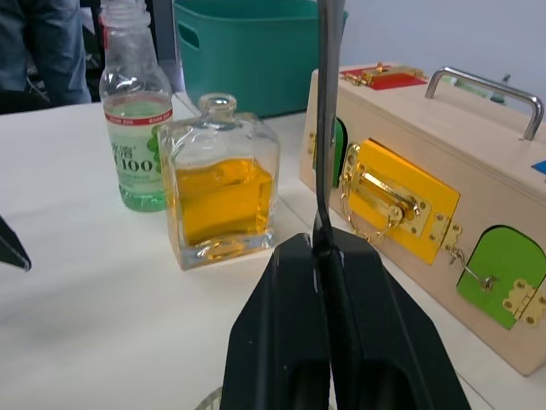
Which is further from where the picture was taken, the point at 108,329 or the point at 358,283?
the point at 108,329

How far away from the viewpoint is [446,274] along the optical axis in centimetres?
31.0

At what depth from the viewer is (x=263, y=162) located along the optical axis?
327mm

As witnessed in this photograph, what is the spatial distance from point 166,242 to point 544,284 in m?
0.306

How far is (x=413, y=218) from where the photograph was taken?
0.325 m

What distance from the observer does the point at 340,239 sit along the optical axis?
0.270ft

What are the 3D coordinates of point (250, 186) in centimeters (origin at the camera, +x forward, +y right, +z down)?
(33.2, -1.9, -1.5)

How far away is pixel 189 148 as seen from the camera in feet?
0.989

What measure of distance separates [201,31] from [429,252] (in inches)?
15.82

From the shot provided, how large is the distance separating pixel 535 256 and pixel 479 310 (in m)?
0.068

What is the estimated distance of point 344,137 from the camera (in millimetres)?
384

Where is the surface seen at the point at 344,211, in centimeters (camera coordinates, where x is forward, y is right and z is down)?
(40.0, 7.2, 0.6)

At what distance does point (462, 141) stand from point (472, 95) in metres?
0.114

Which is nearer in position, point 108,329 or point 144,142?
point 108,329

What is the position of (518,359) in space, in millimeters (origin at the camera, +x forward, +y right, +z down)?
(275, 177, 111)

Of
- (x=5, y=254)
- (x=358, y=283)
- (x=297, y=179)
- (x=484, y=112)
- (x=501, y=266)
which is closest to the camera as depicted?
(x=358, y=283)

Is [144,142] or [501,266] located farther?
[144,142]

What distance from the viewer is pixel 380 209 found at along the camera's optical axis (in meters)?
0.352

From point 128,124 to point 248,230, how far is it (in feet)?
0.474

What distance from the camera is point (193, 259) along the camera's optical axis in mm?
347

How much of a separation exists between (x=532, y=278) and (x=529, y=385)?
0.274ft

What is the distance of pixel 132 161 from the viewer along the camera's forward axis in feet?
1.232

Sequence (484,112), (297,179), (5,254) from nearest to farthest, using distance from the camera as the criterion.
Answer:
(5,254), (484,112), (297,179)
